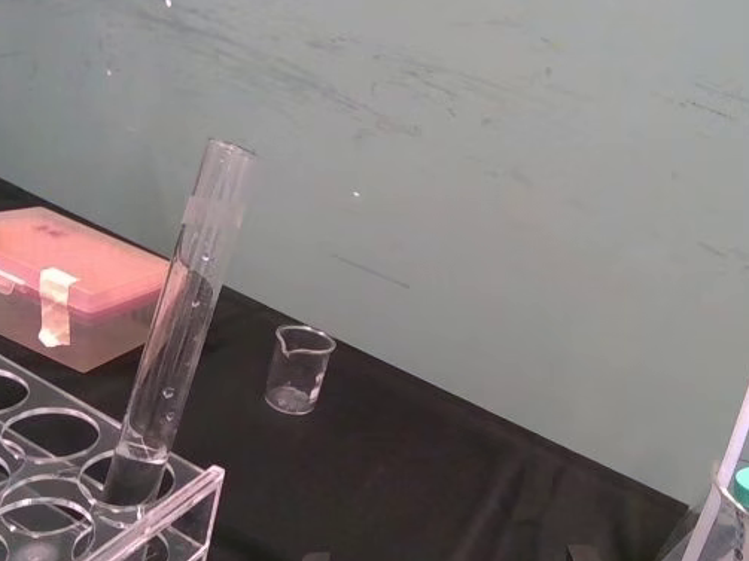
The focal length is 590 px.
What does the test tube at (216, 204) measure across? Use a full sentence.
Measured across, the test tube at (216, 204) comes to 0.7 inches.
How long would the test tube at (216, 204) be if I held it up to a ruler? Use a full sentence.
In the real world, the longest dimension of the test tube at (216, 204) is about 5.0 inches.
